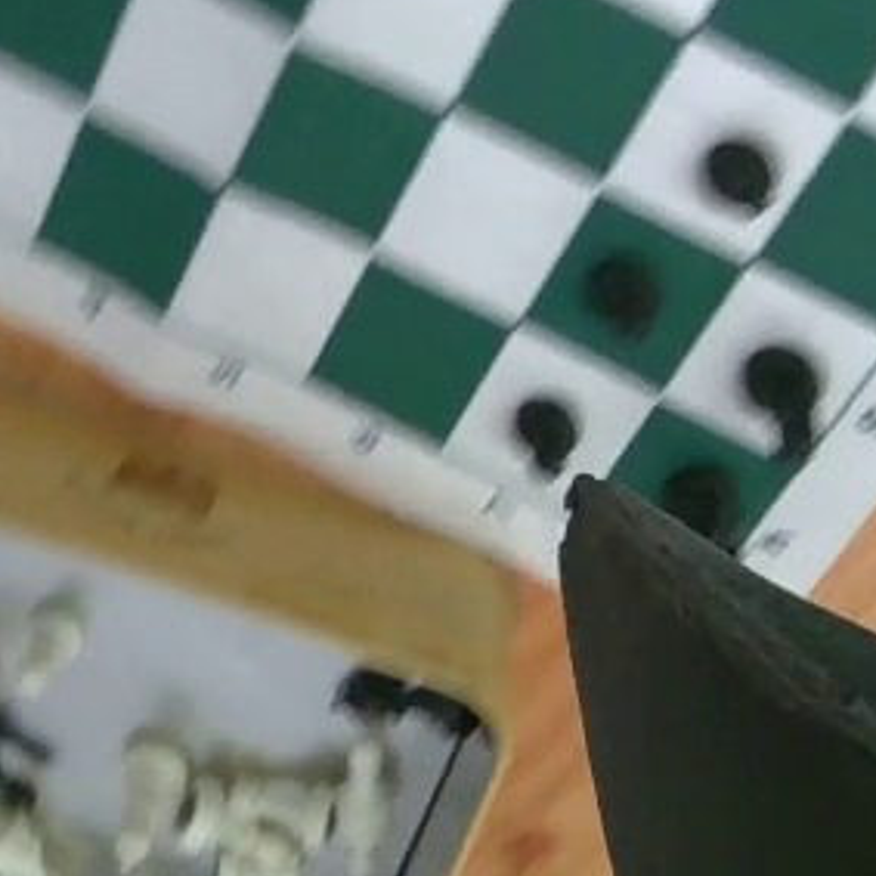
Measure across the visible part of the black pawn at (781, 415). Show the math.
True size ≈ 2.6 cm
Opposite edges: (781, 345), (781, 459)
Size in the image = 459 - 345 = 114 px
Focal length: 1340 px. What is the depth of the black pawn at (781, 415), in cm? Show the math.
Depth = focal length * true size / size in the image = 1340 * 2.6 / 114 = 30.6 cm
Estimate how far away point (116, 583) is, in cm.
35.3
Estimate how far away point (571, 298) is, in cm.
30.2
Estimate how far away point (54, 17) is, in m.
0.299
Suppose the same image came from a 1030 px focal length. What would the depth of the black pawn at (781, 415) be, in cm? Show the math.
Depth = focal length * true size / size in the image = 1030 * 2.6 / 114 = 23.5 cm
